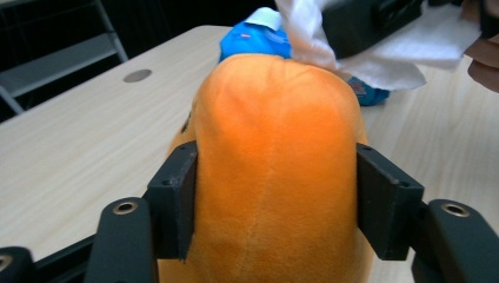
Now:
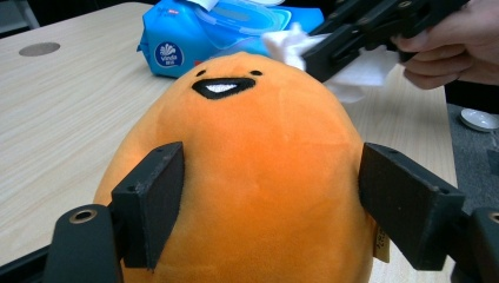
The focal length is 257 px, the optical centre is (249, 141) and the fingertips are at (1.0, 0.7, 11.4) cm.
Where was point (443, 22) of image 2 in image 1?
out of view
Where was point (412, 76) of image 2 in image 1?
[483, 71]
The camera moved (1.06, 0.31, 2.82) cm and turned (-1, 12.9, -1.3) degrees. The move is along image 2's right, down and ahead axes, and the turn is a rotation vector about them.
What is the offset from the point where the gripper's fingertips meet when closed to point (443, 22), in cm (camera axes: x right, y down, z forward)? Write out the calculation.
Same point in image 1: out of view, so can't triangulate
Estimated depth ~ 16.2 cm
Right of the camera ~ 12.4 cm
Down from the camera ~ -7.6 cm
Offset = (right, down, depth) - fingertips = (12.4, -7.6, 16.2) - (1.0, 0.7, 11.4) = (11.4, -8.3, 4.8) cm
Would closing now pinch that exact spot? no
